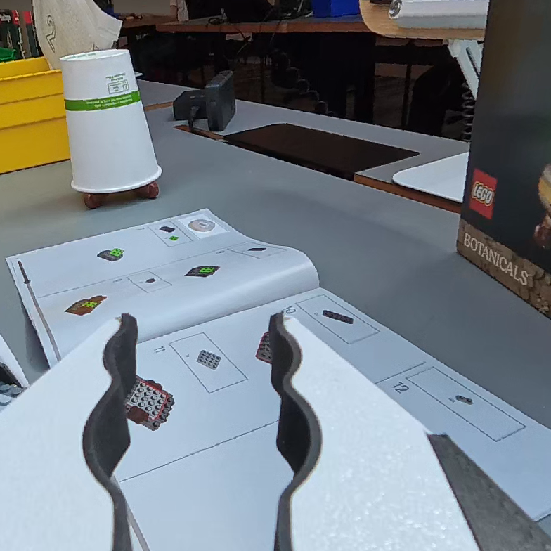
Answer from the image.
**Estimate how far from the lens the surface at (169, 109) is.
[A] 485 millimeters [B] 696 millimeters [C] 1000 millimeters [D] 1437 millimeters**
C

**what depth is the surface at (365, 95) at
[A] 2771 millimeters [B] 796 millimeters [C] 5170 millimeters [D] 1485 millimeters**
A

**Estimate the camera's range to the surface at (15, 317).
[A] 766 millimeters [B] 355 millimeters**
B

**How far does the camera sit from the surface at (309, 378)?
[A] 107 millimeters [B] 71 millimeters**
A

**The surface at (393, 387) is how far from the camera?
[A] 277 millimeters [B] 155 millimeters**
A

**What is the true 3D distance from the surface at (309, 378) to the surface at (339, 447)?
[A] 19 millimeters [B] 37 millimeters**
A

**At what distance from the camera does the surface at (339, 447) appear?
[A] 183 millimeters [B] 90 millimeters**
B

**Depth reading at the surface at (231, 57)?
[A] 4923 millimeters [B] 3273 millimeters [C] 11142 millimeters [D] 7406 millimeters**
B

